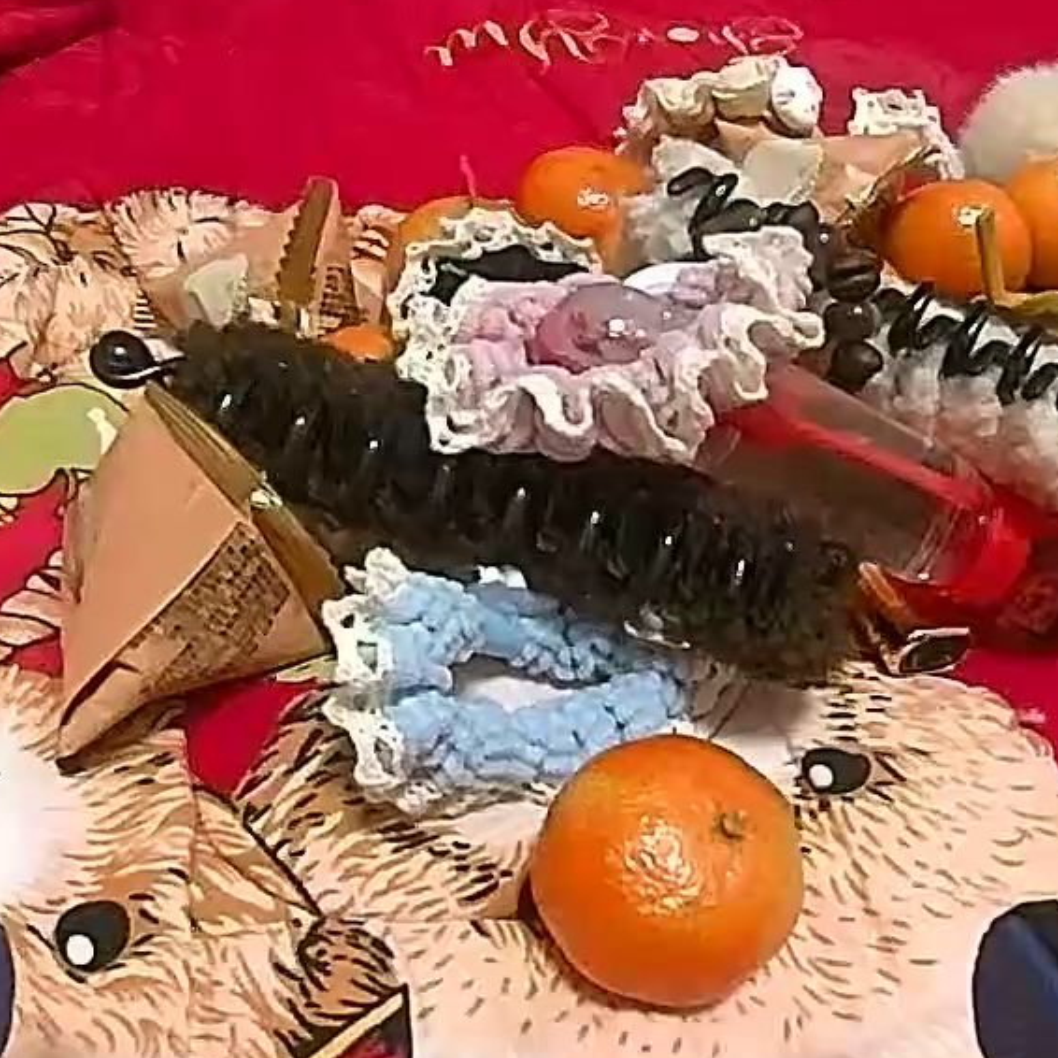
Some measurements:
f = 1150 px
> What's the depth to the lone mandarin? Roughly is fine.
6in.
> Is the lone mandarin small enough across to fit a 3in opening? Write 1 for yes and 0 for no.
1
